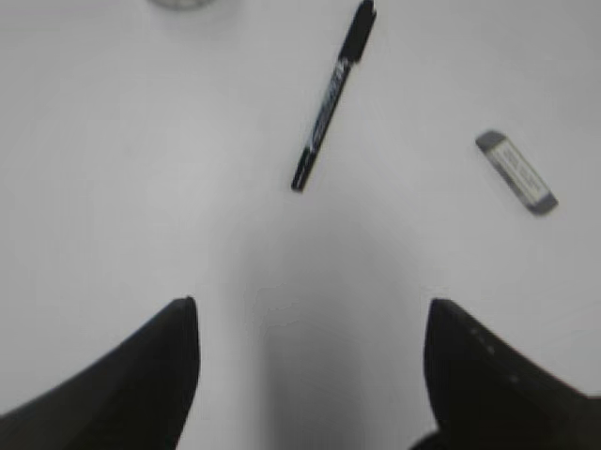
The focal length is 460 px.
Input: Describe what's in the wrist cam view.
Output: A black marker and a small grey and white block lie on a pale surface, with dark gripper fingers at the bottom and part of a greyish object at the top left edge.
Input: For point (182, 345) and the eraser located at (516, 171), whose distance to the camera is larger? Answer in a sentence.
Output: It's the eraser located at (516, 171).
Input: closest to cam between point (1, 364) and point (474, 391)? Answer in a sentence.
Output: Point (474, 391) is in front.
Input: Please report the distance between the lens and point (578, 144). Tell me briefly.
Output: Roughly 31.1 centimetres.
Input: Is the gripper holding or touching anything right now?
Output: No, nothing.
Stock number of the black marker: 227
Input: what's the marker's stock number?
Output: 227
